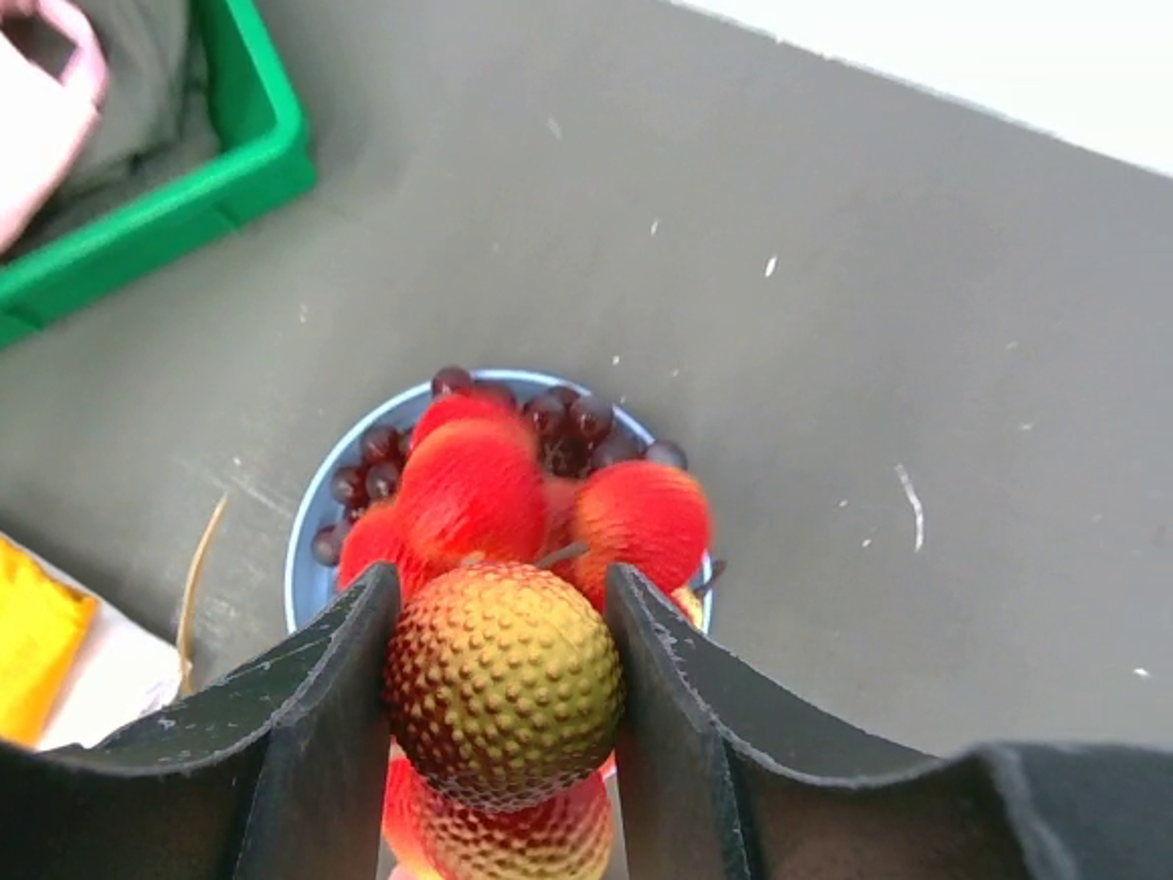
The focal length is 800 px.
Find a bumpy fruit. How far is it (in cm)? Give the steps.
Position in the image: (500, 678)
Edges: (447, 575), (555, 792)
Apparent size = √((555 - 447)² + (792 - 575)²) = 242 px
True size ≈ 3.7 cm
Distance = focal length × true size / apparent size = 800 × 3.7 / 242 = 12.2 cm
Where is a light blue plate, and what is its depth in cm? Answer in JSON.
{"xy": [308, 583], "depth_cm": 38.5}
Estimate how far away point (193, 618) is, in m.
0.41
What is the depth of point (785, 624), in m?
0.38
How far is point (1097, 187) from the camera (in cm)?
38.3
